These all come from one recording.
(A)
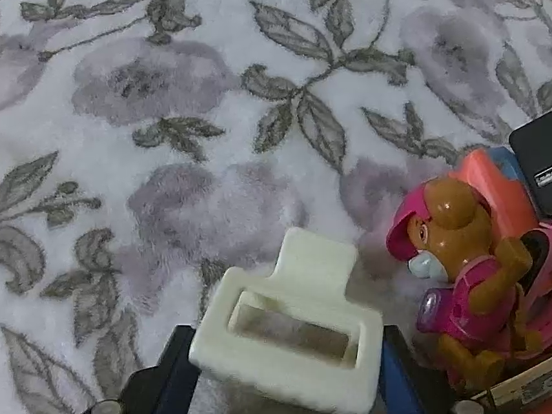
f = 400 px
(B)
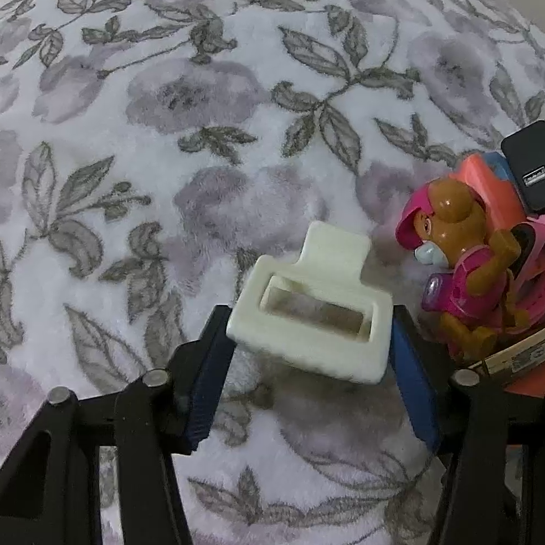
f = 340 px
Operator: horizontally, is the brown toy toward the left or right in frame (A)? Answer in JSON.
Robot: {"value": "right"}
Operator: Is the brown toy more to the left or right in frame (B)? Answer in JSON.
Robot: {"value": "right"}
